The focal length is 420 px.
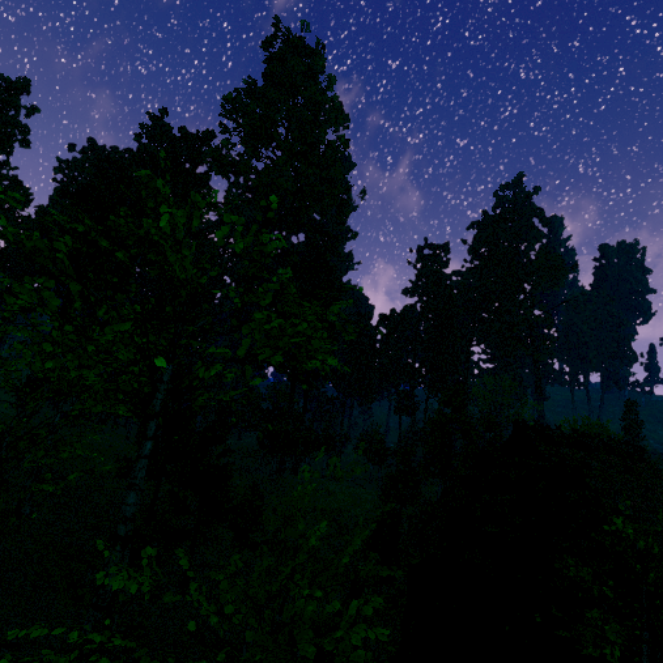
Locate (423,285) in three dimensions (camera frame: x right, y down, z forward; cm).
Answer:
(1451, -731, 6494)

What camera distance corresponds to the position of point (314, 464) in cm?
6928

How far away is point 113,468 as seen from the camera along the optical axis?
45.4 ft

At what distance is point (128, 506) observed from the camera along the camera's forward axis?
1306cm

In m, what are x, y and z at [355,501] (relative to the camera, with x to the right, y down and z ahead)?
(2.19, 15.11, 38.29)

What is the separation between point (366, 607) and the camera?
11.8 ft

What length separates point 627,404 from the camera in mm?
60182

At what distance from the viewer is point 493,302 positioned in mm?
62025

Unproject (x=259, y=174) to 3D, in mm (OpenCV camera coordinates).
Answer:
(-8025, -17727, 46694)

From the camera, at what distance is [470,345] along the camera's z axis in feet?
208

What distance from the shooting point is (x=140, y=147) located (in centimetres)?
4967

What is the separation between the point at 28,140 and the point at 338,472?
52.5 metres

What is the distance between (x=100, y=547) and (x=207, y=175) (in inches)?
2114

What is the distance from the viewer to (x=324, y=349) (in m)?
12.8
